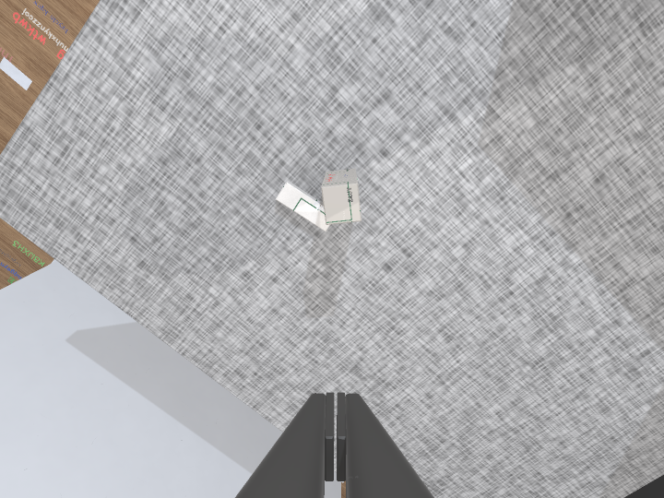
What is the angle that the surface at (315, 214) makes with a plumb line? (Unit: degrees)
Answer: 90
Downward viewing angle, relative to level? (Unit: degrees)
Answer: 71
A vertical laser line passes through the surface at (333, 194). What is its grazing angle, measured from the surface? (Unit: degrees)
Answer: 90
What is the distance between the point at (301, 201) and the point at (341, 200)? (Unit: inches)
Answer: 3.0
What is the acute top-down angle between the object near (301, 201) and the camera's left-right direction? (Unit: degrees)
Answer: 34
